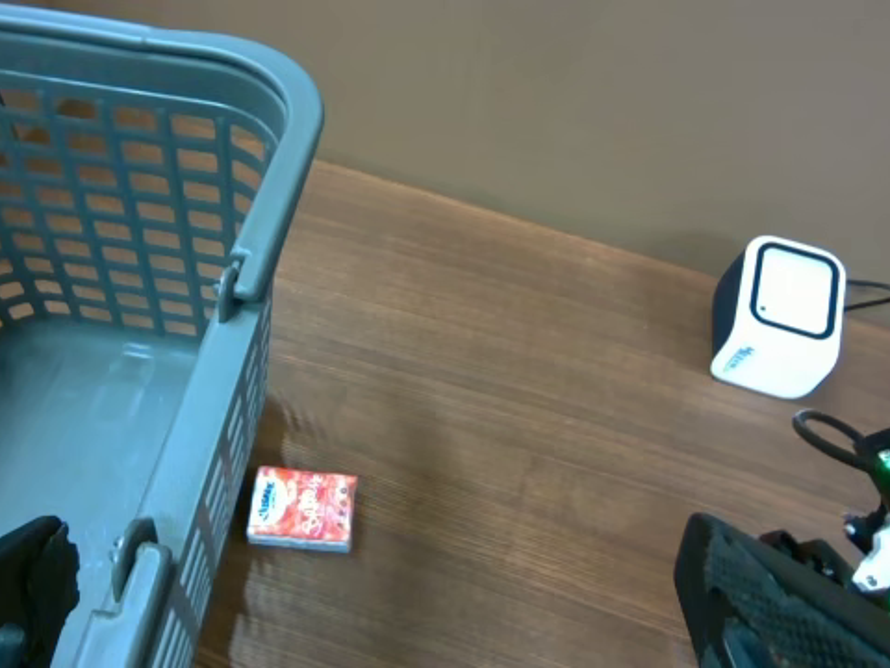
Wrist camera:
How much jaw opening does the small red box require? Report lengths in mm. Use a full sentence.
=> The real-world width of the small red box is close to 70 millimetres.
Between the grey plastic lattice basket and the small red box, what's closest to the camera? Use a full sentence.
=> Comparing the grey plastic lattice basket with the small red box, the nearer to the camera is the grey plastic lattice basket.
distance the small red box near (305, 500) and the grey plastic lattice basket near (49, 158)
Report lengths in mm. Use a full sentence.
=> Going straight from the small red box near (305, 500) to the grey plastic lattice basket near (49, 158) covers 281 millimetres.
